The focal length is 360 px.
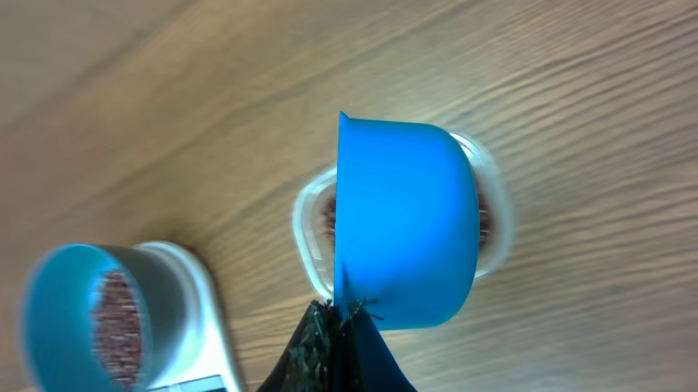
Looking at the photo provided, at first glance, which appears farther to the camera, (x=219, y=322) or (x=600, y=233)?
(x=219, y=322)

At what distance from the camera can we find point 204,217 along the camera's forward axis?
0.410m

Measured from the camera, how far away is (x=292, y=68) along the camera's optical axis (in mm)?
378

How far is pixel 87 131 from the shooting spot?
477 millimetres

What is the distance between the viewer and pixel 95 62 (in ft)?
1.529

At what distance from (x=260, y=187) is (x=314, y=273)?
0.142 meters

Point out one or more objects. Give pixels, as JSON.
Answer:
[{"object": "bright blue plastic scoop", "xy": [404, 218]}]

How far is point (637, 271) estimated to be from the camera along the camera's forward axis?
27.5 centimetres

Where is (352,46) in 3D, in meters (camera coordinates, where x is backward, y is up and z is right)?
(-0.357, 0.150, 0.007)

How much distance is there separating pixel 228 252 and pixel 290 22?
0.262 meters

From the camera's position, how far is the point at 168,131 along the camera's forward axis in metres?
0.431

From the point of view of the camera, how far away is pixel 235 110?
0.400 metres

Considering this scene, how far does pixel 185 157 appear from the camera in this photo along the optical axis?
42.1 cm

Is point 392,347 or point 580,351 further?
point 392,347

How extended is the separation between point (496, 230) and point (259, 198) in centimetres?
24.5

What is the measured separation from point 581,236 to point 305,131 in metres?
0.269

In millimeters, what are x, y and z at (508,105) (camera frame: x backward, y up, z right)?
(-308, 78, 143)

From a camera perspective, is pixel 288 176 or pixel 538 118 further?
pixel 288 176
